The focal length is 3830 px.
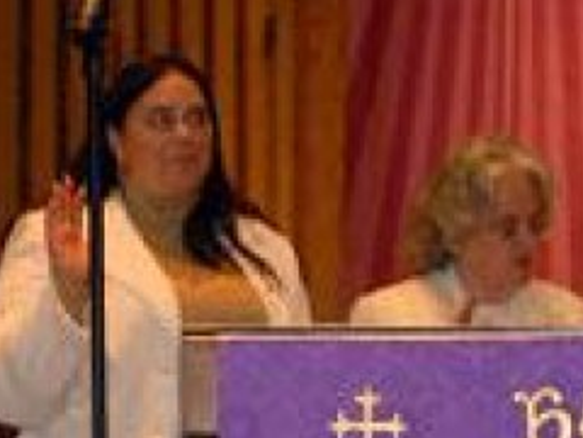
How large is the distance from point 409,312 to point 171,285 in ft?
2.54

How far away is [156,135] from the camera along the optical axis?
6.39 metres

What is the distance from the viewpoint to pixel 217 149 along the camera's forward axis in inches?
257

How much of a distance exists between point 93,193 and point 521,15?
622cm

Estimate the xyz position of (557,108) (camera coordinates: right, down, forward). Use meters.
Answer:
(0.76, -0.32, 11.02)

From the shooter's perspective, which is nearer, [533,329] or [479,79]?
[533,329]

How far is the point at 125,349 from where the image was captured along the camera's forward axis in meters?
6.14

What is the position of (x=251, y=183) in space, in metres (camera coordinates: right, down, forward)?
(-0.11, -0.10, 10.76)

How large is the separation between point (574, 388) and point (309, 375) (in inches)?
13.3

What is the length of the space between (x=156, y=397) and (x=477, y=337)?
133 centimetres

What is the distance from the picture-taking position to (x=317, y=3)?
10995 millimetres

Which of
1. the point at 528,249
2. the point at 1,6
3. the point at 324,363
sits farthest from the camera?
the point at 1,6

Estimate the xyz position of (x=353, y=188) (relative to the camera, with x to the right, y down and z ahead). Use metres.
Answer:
(0.18, -0.09, 11.05)

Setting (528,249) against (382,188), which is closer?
(528,249)

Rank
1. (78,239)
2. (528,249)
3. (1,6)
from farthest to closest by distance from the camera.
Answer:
(1,6) > (528,249) > (78,239)

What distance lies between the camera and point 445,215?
23.0 feet

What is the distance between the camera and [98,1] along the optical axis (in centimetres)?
480

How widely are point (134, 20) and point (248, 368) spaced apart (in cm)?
563

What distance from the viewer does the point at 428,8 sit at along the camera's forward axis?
11.1 metres

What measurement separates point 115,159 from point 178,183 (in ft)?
0.73

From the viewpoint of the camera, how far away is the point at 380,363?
4876 mm

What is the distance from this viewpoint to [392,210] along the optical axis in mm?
11046

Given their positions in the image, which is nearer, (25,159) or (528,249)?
(528,249)
